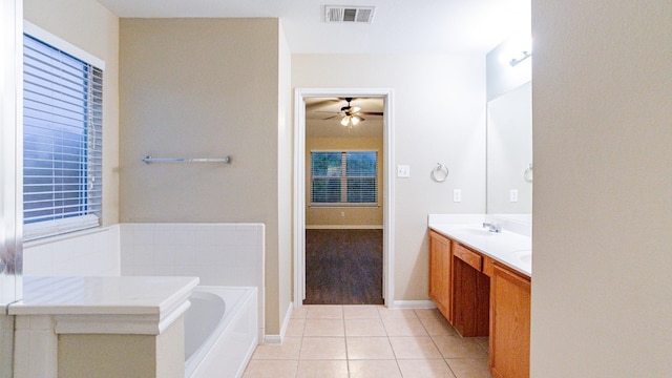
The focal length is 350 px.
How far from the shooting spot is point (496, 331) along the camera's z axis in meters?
2.02

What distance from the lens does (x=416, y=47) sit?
3084 mm

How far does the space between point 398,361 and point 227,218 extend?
5.02 ft

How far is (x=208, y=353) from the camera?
1.69 m

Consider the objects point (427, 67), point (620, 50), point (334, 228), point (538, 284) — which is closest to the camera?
point (620, 50)

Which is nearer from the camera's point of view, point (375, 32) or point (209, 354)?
point (209, 354)

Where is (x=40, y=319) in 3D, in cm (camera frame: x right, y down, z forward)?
(-73, 32, 88)

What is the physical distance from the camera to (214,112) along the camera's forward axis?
2533 mm

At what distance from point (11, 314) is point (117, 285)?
0.23 metres

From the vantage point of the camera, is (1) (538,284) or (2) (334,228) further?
(2) (334,228)

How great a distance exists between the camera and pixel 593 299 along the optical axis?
86cm

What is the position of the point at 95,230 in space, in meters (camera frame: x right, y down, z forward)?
(-1.57, 0.27, 2.31)

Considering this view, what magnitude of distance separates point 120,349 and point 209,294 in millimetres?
1600

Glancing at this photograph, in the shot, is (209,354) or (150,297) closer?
(150,297)

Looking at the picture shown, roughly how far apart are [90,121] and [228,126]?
856 millimetres

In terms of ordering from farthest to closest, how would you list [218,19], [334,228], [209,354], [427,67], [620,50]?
1. [334,228]
2. [427,67]
3. [218,19]
4. [209,354]
5. [620,50]

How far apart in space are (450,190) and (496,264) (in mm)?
1336

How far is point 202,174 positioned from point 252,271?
0.79 meters

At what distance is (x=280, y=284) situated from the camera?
2652mm

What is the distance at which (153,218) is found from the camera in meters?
2.57

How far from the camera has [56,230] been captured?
6.63 feet

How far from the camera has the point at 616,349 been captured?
0.79 meters

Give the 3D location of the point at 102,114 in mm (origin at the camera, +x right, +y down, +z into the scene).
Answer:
(-1575, -499, 2385)
